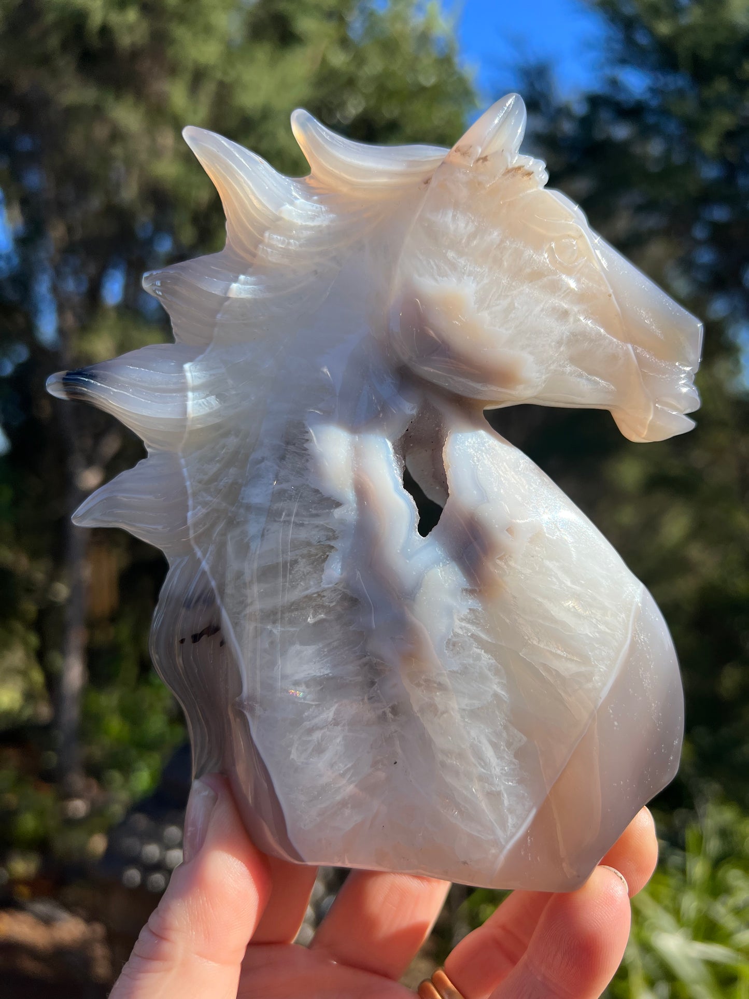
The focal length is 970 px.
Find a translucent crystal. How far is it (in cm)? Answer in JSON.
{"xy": [331, 550], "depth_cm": 20.6}
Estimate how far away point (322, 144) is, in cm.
21.0
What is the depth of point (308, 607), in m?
0.21
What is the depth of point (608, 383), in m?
0.22
